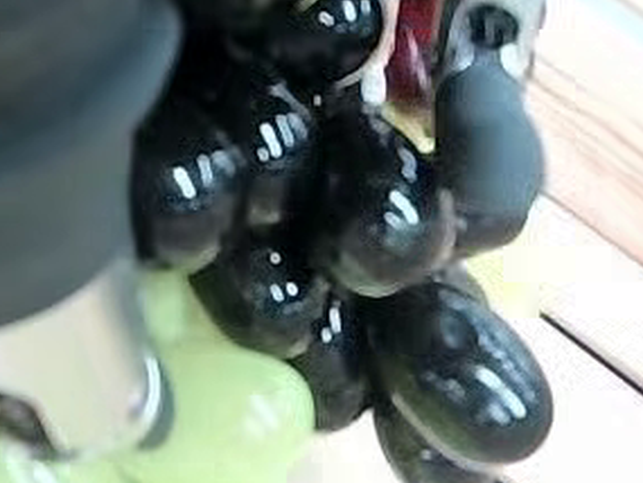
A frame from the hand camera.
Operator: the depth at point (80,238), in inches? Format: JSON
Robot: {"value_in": 2.4}
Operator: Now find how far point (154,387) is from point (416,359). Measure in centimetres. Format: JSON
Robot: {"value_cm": 4.1}
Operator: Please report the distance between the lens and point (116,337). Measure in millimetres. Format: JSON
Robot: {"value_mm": 74}
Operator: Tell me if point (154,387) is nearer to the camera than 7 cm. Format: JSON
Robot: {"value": false}
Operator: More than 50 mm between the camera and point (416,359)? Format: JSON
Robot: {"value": true}
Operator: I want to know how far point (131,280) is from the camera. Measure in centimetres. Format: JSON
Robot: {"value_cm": 7.4}
